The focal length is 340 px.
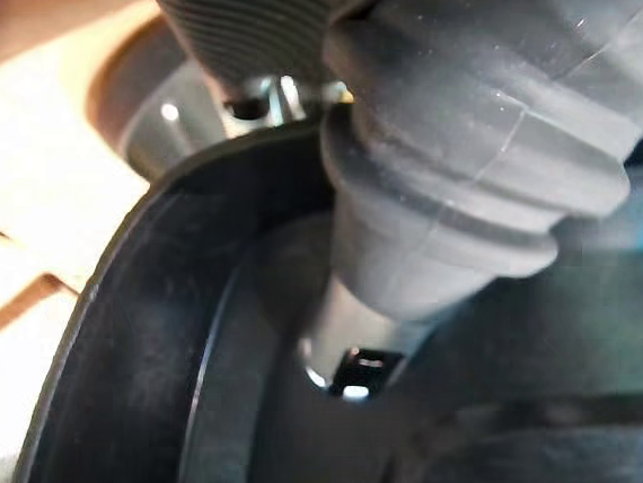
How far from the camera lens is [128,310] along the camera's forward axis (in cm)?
12.3

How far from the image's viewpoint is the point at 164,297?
133 mm

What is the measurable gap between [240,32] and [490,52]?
0.225ft

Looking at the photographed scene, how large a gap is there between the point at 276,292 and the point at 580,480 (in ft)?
0.365

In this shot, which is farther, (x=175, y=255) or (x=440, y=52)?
(x=175, y=255)

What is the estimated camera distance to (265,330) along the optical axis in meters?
0.145

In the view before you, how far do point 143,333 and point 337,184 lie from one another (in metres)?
0.107

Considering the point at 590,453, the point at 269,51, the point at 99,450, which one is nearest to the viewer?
the point at 590,453

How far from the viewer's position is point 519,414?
0.256 feet

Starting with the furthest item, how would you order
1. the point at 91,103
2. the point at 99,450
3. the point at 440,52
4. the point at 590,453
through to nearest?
the point at 91,103 > the point at 99,450 > the point at 590,453 > the point at 440,52

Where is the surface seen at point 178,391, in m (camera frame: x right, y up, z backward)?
(-0.059, -0.062, -0.139)

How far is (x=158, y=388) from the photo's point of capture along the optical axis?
0.138 metres

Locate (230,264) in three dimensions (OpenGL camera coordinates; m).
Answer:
(-0.038, -0.010, -0.145)

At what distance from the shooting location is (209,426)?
0.460ft

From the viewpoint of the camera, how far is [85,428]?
0.118 meters

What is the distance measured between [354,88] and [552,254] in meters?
0.047

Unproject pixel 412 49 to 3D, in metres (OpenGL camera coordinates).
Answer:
(0.014, 0.028, -0.051)

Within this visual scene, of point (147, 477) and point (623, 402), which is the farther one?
point (147, 477)

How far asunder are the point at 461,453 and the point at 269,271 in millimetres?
95

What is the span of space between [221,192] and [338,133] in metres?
0.066

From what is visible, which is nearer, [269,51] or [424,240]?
[424,240]

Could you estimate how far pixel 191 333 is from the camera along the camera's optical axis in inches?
5.62

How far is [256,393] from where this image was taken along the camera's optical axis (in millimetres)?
139
